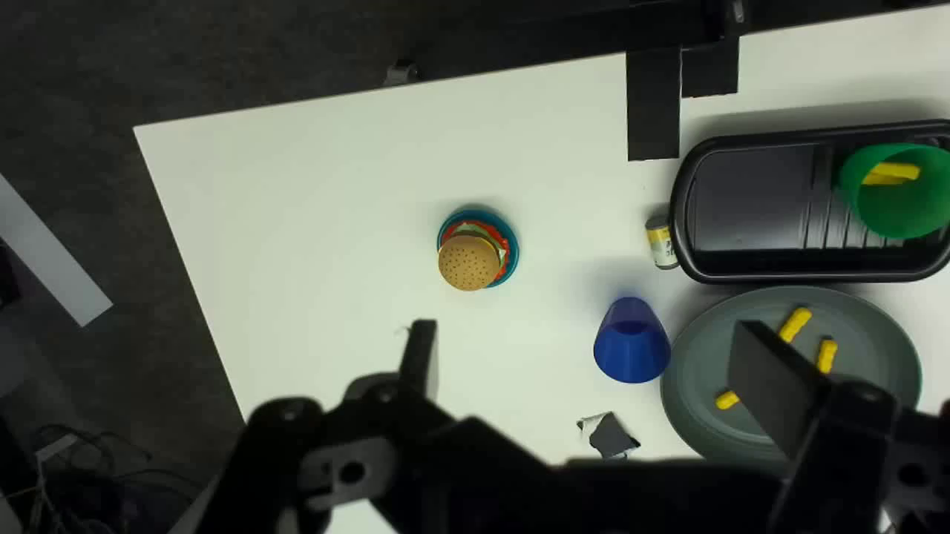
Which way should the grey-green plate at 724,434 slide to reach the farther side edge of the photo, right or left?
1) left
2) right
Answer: 1) left
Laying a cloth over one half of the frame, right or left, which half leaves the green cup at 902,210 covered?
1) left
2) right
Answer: 2) right
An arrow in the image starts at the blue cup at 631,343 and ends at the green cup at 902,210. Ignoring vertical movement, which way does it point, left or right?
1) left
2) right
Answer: 2) right
